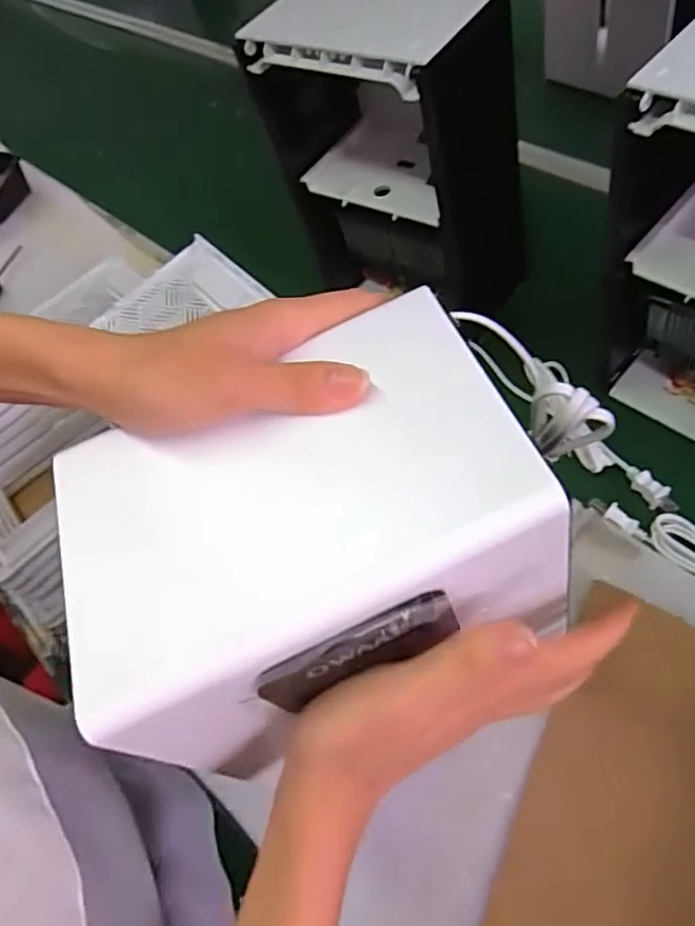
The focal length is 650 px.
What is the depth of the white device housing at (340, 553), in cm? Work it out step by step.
Edges: (73, 709), (562, 484)
Actual span ≈ 25.2 cm
Apparent span = √((562 - 73)² + (709 - 484)²) = 538 px
Depth = focal length × actual span / apparent span = 650 × 25.2 / 538 = 30.4 cm
